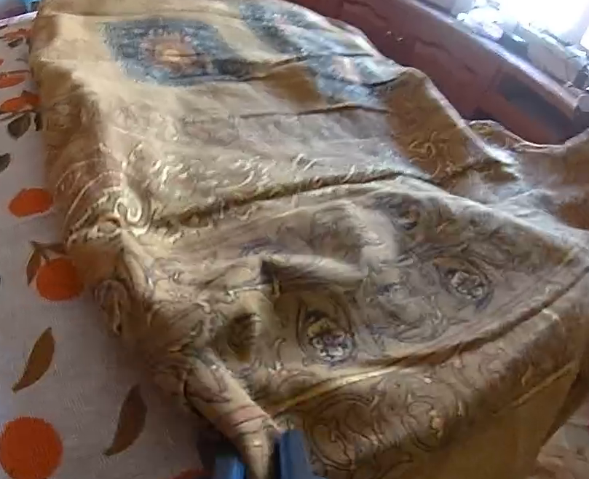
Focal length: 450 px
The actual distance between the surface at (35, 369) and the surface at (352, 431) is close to 10.2 centimeters.
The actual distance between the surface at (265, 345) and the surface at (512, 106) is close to 131.4 centimeters.
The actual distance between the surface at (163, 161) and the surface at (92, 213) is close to 5.6 centimeters.
